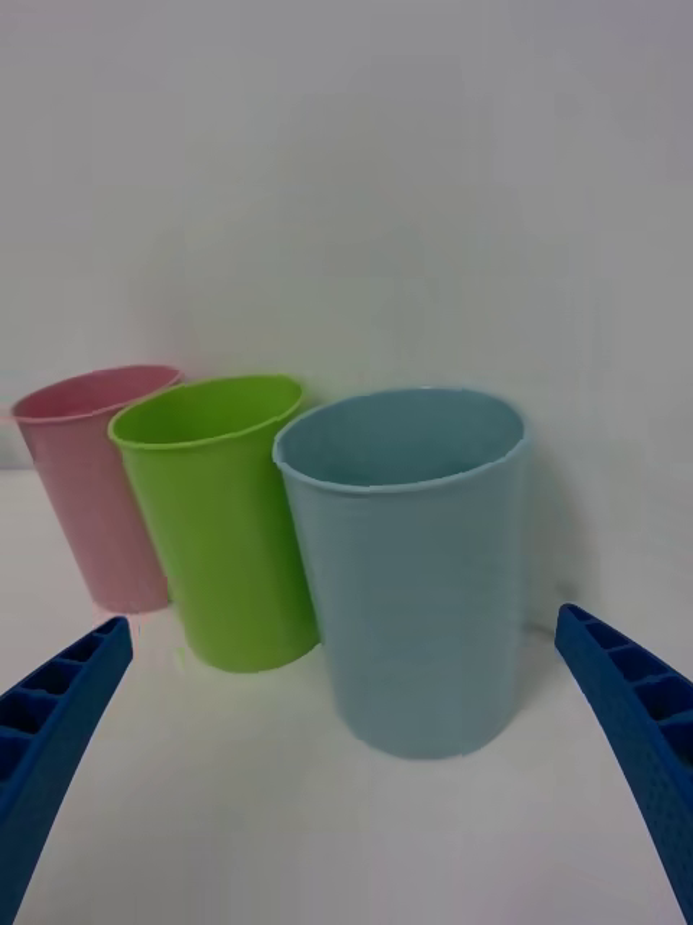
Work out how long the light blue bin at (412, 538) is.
~10.4 inches

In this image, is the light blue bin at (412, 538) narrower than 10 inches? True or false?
true

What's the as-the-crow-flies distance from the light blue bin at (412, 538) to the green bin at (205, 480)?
~6.6 inches

